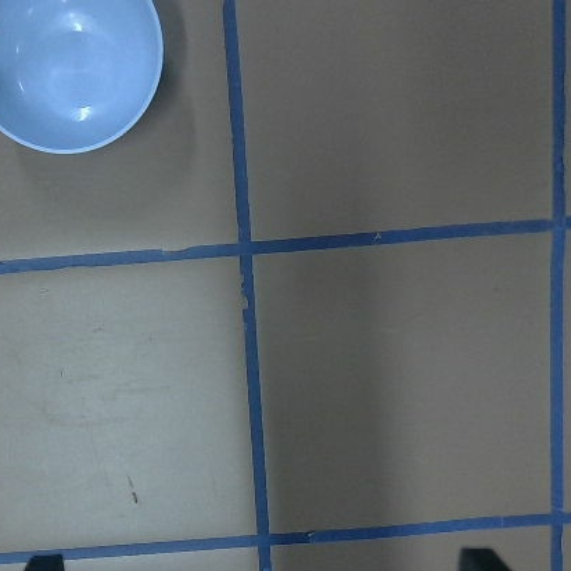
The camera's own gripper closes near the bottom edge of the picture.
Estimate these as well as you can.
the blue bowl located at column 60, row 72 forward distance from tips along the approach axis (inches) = 13.3
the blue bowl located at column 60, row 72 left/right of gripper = left
